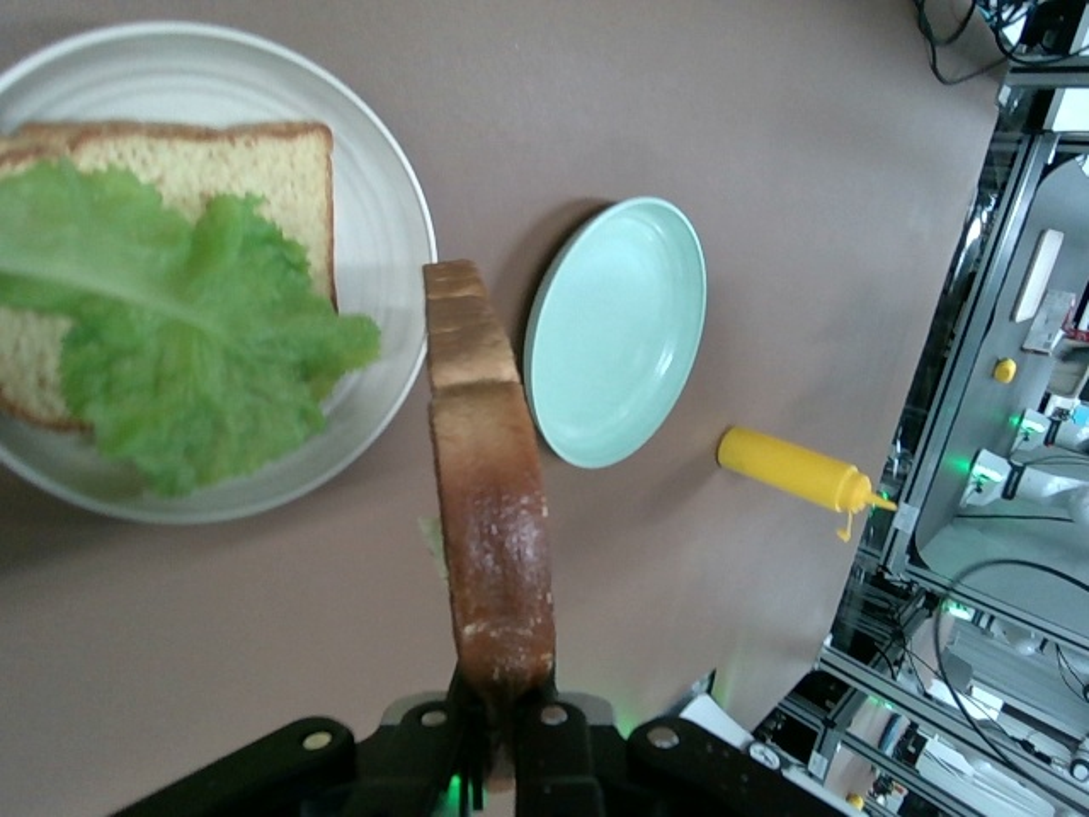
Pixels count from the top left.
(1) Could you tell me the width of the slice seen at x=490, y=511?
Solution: 20 millimeters or so.
